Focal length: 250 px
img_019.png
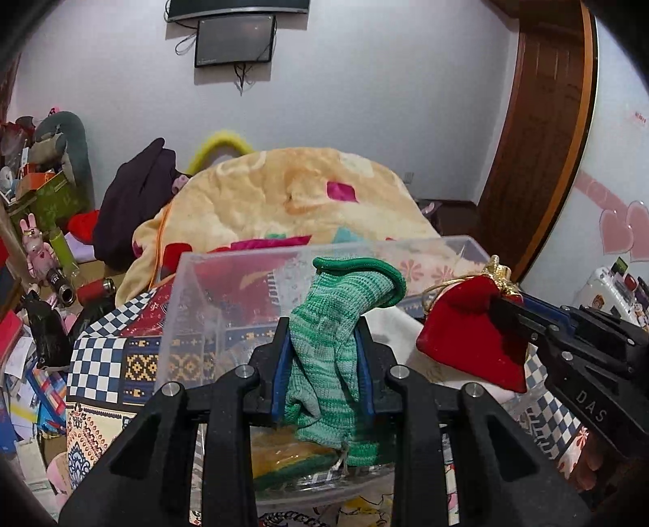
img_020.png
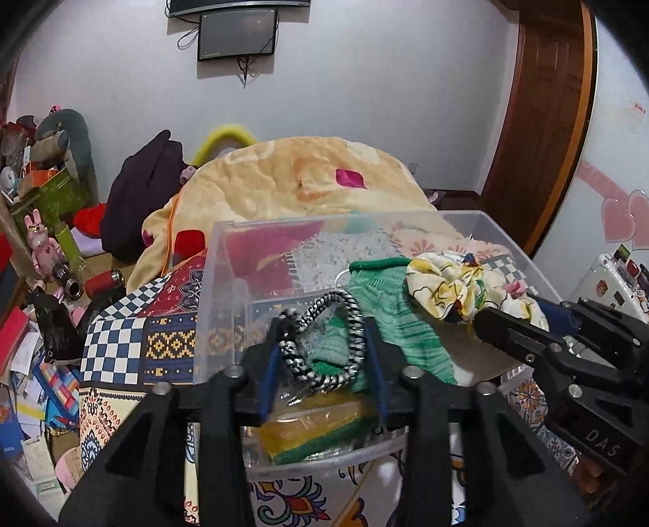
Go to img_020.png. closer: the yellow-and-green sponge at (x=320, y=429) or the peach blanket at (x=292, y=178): The yellow-and-green sponge
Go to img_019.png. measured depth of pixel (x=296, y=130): 1.292 m
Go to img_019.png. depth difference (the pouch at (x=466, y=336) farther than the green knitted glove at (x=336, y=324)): 0.020 m
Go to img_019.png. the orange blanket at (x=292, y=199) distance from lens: 0.610 m
